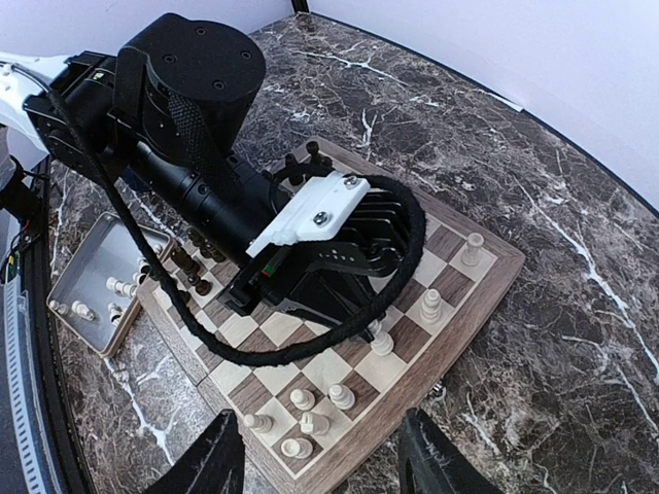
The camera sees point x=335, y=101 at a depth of 49.9 centimetres.
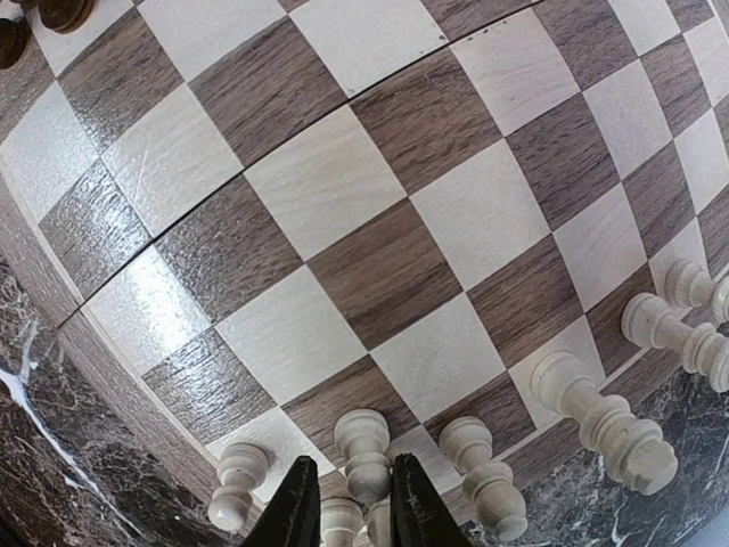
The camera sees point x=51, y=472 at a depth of 14.2 centimetres.
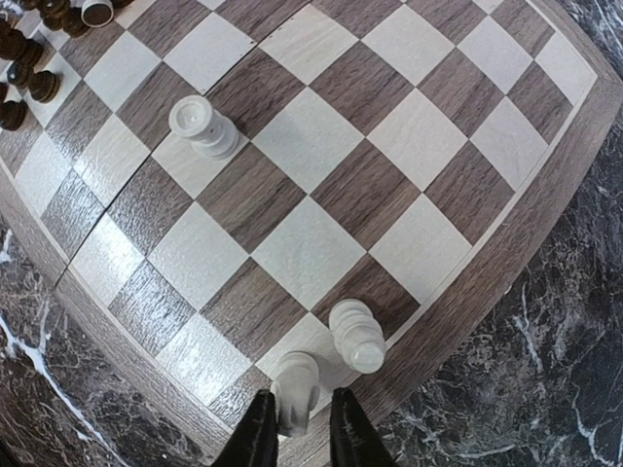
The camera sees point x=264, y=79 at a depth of 12.0 centimetres.
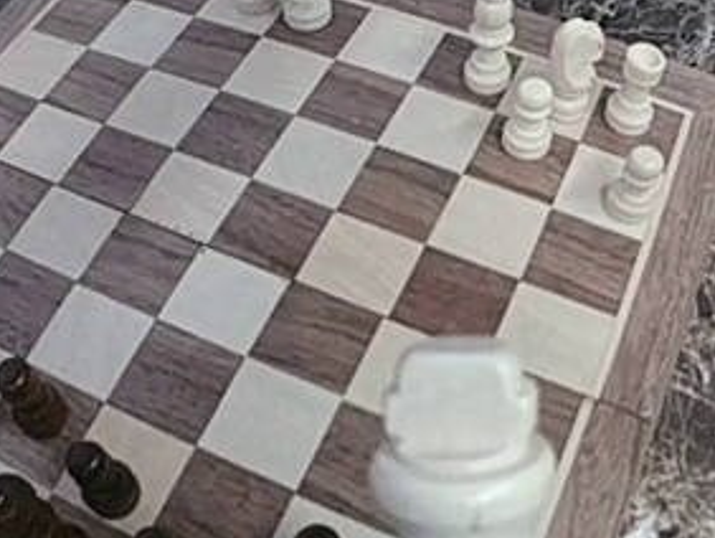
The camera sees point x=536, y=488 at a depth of 7.1 centimetres.
